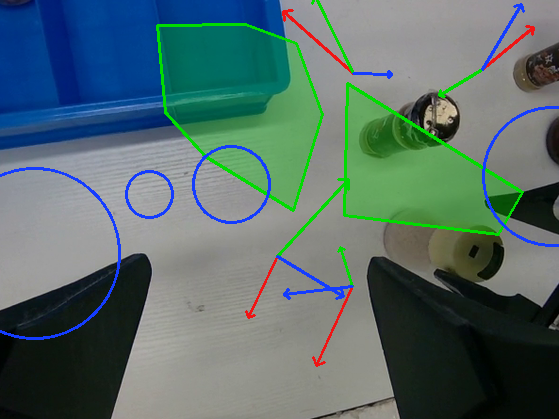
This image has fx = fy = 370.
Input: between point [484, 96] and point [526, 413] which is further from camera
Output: point [484, 96]
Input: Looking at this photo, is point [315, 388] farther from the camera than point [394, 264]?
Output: yes
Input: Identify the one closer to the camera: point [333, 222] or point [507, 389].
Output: point [507, 389]
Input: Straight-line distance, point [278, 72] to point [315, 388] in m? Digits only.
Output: 0.304
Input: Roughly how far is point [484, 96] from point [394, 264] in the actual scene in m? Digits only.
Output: 0.368
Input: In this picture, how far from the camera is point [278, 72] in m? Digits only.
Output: 0.281
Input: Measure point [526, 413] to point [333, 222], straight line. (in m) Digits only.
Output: 0.317
